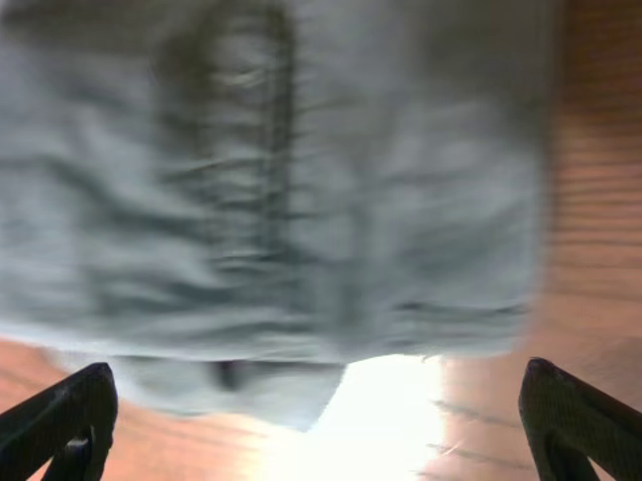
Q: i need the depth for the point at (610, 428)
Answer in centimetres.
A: 6.9 cm
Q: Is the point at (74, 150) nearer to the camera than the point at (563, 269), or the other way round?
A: the point at (563, 269)
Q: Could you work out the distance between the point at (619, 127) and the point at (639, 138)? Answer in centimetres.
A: 0.8 cm
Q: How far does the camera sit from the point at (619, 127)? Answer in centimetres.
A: 16.9 cm
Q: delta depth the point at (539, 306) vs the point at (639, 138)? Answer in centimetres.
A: 2.5 cm
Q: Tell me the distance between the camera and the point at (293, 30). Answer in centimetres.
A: 19.2 cm
